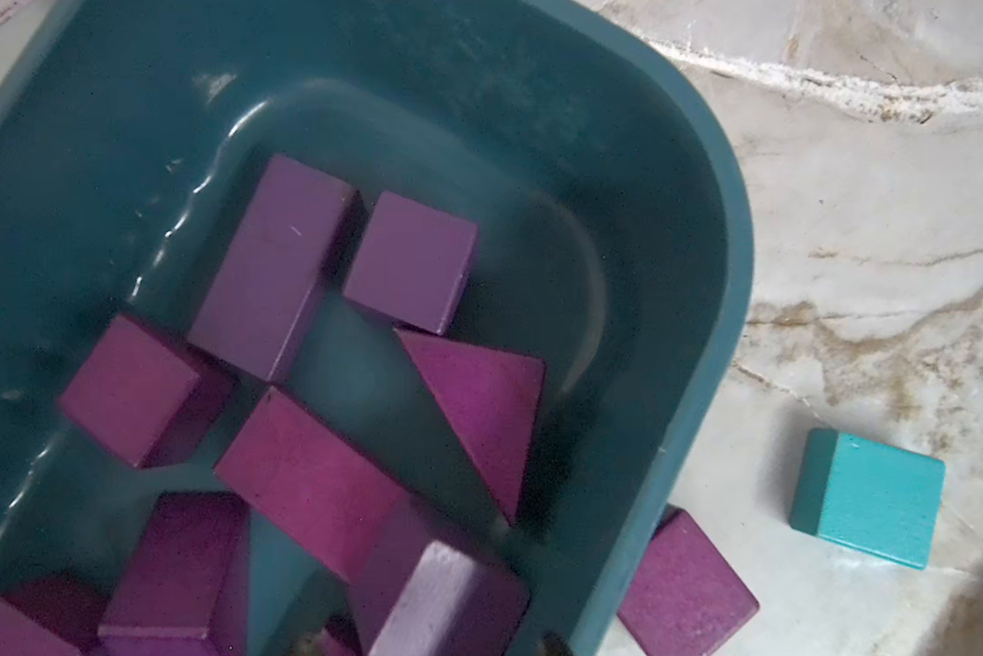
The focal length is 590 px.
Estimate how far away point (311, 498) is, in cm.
16.2
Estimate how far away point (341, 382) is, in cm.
18.2
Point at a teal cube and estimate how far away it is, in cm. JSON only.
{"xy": [865, 501], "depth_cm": 16.0}
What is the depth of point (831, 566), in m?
0.171
